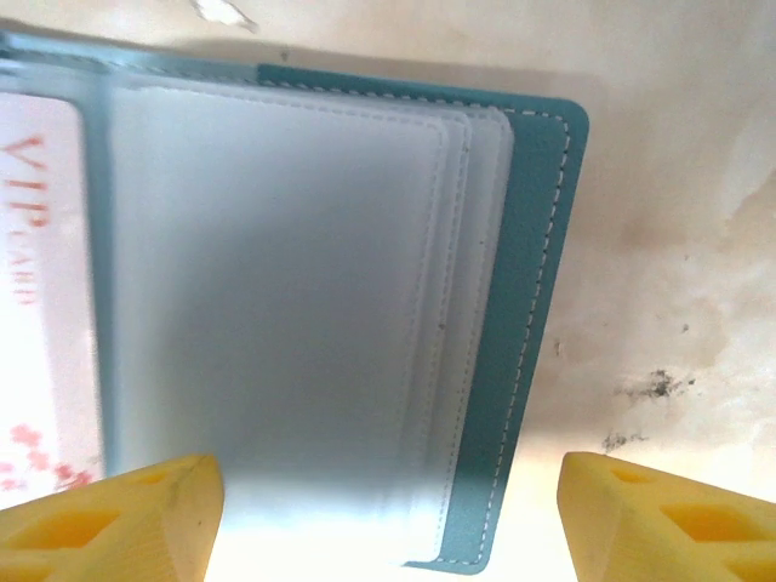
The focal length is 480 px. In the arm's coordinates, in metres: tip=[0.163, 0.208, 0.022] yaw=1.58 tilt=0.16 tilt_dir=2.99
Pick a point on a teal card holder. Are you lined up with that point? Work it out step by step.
Teal card holder: at (79, 73)
Going straight down, the gripper lands at: (390, 453)
Offset right in the picture ≈ -0.052 m
Offset up in the picture ≈ 0.073 m
Picture right, in the arm's axes = (cos(yaw), sin(yaw)) = (cos(1.58), sin(1.58)) = (-0.009, 1.000)
Picture up, in the arm's axes = (-sin(yaw), cos(yaw)) = (-1.000, -0.009)
Move = offset right × picture right + offset up × picture up = -0.052 × (-0.009, 1.000) + 0.073 × (-1.000, -0.009) = (-0.073, -0.053) m
New position = tip + move = (0.163, 0.208) + (-0.073, -0.053) = (0.090, 0.155) m
Distance to move = √((-0.073)² + (-0.053)²) = 0.090 m
Lined up (within 0.02 m)? 0.090 ≥ 0.02, so no
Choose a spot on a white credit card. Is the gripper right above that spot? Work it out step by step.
White credit card: at (50, 409)
Going straight down, the gripper lands at: (390, 453)
Offset right in the picture ≈ -0.069 m
Offset up in the picture ≈ 0.012 m
Picture right, in the arm's axes = (cos(yaw), sin(yaw)) = (cos(1.58), sin(1.58)) = (-0.009, 1.000)
Picture up, in the arm's axes = (-sin(yaw), cos(yaw)) = (-1.000, -0.009)
Move = offset right × picture right + offset up × picture up = -0.069 × (-0.009, 1.000) + 0.012 × (-1.000, -0.009) = (-0.011, -0.069) m
New position = tip + move = (0.163, 0.208) + (-0.011, -0.069) = (0.152, 0.139) m
Distance to move = √((-0.011)² + (-0.069)²) = 0.070 m
Lined up (within 0.02 m)? 0.070 ≥ 0.02, so no
